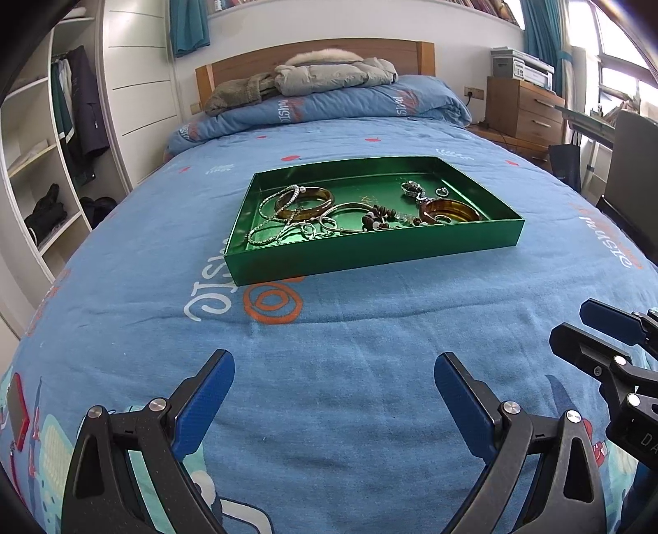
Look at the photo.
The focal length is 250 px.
Nearer to camera: the spot at pixel (286, 348), or the spot at pixel (262, 234)?

The spot at pixel (286, 348).

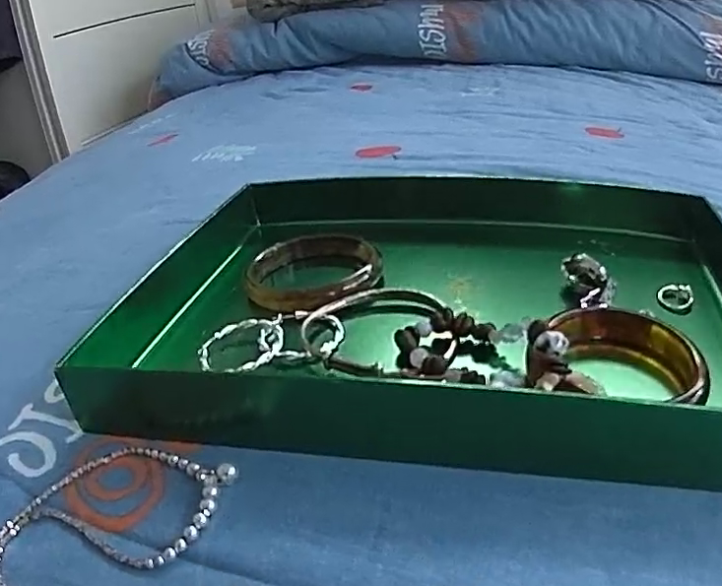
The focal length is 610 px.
Nearer to camera: the spot at pixel (105, 580), or the spot at pixel (352, 214)?

The spot at pixel (105, 580).

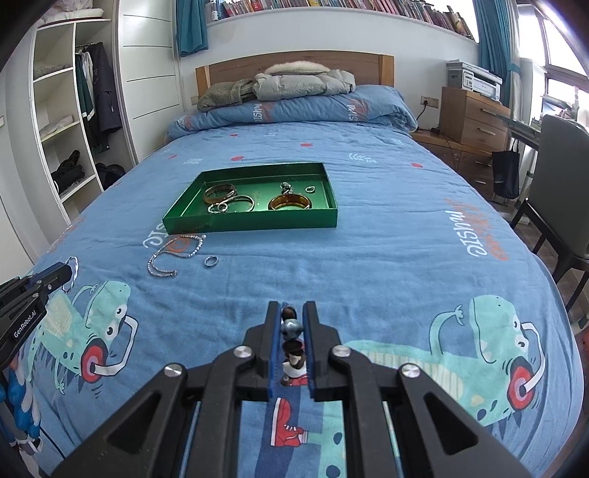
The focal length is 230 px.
Nearer to camera: the spot at pixel (139, 82), or the spot at pixel (162, 96)?

The spot at pixel (139, 82).

